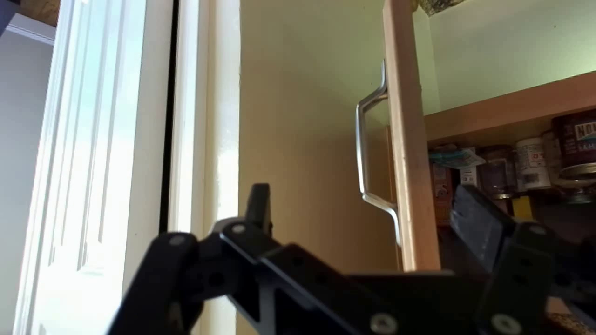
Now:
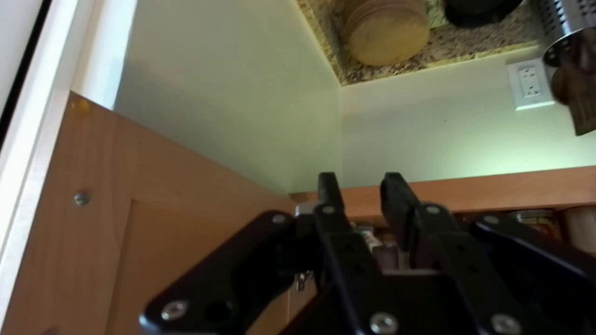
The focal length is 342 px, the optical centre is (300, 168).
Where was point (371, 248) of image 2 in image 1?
[475, 168]
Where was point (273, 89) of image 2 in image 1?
[356, 29]
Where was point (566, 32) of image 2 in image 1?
out of view
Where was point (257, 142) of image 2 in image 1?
[348, 80]
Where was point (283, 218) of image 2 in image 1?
on the gripper
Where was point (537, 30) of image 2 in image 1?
out of view
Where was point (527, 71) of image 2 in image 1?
out of view
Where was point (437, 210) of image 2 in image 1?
on the gripper
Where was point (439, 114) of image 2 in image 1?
[546, 16]
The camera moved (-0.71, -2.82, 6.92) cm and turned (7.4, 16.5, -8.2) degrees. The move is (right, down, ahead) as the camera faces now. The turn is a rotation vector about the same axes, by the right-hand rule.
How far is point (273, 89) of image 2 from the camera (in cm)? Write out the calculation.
Same point in image 1: (356, 29)
Lens distortion: small
Without the rotation = (356, 29) rotated by (-7.4, -16.5, 8.2) degrees = (272, 82)
Disparity in y = 82 - 89 = -7 px, too small to triangulate
Depth by eye ≈ 51.5 cm
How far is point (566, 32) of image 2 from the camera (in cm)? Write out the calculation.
Same point in image 1: out of view, so can't triangulate
Depth by eye ≈ 61.9 cm
